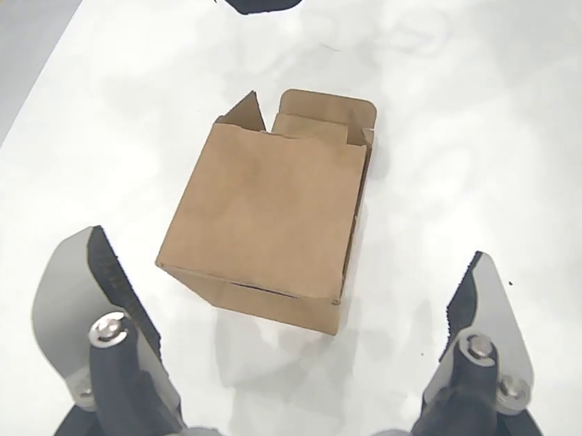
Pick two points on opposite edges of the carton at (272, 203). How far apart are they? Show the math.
Actual size ≈ 8.1 cm
Edges: (186, 187), (356, 219)
Size in pixels = √((356 - 186)² + (219 - 187)²) = 173 px
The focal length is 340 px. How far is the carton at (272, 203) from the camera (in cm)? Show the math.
Depth = focal length · actual size / size in pixels = 340 · 8.1 / 173 = 15.9 cm
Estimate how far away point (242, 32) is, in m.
0.323
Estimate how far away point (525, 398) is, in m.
0.077
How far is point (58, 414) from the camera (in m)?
0.191
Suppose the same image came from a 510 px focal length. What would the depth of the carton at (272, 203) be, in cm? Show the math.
Depth = focal length · actual size / size in pixels = 510 · 8.1 / 173 = 23.9 cm
